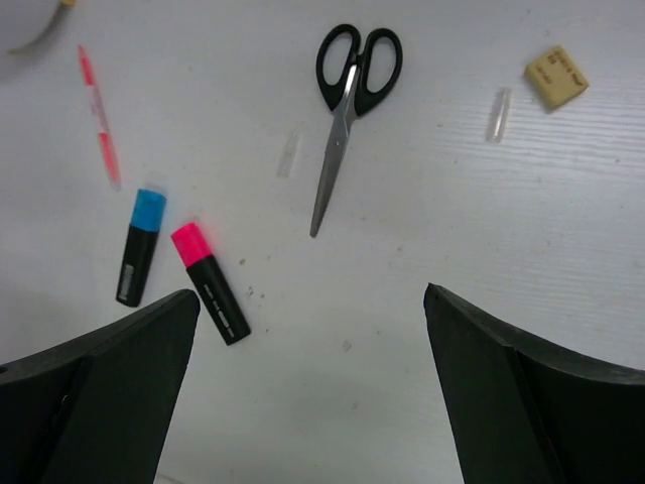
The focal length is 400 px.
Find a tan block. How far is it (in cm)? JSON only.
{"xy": [556, 77], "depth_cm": 24.4}
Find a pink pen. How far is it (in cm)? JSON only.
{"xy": [99, 115], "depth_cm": 36.7}
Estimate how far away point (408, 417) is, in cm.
28.7
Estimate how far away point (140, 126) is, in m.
0.358
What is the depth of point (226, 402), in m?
0.334
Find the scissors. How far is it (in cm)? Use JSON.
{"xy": [345, 101], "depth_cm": 29.3}
